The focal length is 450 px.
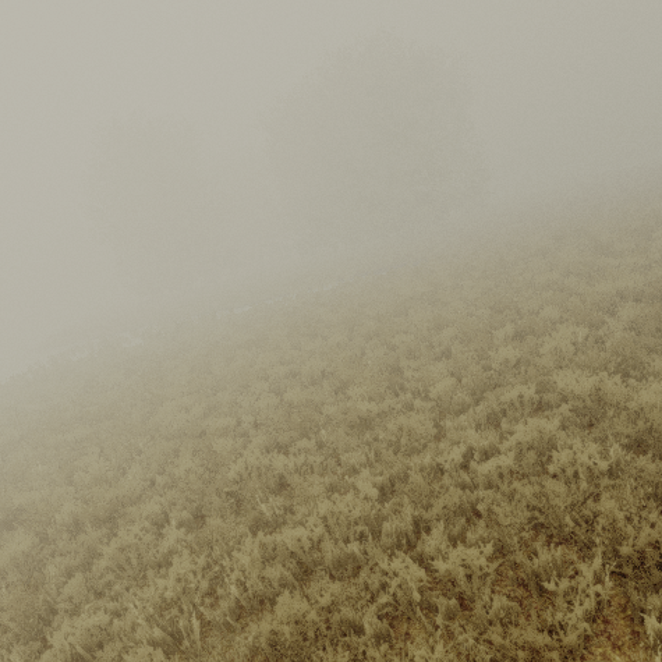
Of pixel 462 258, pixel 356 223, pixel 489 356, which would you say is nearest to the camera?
pixel 489 356

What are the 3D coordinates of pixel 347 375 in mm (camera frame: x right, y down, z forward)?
(383, 956, 9740)

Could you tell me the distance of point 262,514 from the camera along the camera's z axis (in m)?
6.30

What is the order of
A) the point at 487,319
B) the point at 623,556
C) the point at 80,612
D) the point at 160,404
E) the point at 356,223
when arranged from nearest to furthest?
the point at 623,556 → the point at 80,612 → the point at 487,319 → the point at 160,404 → the point at 356,223

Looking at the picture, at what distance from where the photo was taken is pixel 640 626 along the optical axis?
11.7 feet

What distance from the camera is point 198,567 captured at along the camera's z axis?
521cm

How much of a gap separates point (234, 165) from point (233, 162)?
643 millimetres

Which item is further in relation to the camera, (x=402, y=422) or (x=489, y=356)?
(x=489, y=356)

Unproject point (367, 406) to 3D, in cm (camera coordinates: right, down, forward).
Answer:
(65, 131, 784)

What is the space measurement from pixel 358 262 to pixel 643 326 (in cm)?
2562

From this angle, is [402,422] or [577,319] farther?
[577,319]

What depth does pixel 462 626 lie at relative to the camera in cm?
404

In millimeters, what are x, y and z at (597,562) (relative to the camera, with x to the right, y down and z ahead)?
(2210, 1910, 3630)

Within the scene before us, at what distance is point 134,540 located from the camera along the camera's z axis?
5.96 meters

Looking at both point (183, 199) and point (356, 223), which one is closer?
point (356, 223)

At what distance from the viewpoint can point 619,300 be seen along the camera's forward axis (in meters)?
10.7

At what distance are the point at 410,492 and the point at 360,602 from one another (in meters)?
1.60

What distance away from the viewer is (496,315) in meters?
10.7

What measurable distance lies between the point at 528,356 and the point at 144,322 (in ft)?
113
